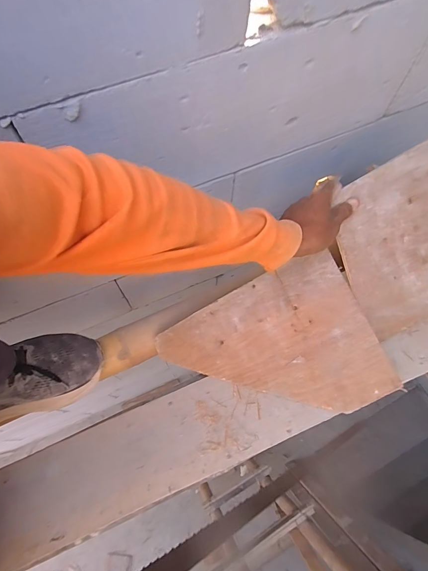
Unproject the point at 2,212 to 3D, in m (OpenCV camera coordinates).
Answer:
(-0.128, -0.042, 0.199)

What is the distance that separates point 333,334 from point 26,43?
49.3 centimetres

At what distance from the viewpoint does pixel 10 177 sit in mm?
208

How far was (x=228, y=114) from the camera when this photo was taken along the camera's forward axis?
0.490m

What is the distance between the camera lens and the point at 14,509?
42.8 cm

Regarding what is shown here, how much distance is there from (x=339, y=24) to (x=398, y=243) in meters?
0.292

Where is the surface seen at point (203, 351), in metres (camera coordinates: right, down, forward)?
(-0.018, 0.109, 0.503)

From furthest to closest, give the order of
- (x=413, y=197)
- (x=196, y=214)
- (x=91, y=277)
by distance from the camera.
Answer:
(x=91, y=277), (x=413, y=197), (x=196, y=214)

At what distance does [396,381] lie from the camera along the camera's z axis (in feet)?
1.590

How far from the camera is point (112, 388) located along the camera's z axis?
917 millimetres

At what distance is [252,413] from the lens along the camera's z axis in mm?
486

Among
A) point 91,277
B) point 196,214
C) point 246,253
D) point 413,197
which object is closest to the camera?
point 196,214

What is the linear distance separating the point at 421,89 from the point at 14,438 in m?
1.266

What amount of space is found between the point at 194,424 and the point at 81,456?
0.181m

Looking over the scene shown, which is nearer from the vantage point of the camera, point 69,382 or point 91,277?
point 69,382

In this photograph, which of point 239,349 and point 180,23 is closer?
point 180,23

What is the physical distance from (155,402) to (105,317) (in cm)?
41.0

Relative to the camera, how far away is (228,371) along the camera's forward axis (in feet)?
1.648

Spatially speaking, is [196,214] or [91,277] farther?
[91,277]

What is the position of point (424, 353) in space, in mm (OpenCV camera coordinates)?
(349, 118, 537)

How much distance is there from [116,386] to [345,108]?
0.880 meters

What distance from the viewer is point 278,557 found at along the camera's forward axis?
1701 millimetres

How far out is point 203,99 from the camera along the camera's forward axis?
1.483ft
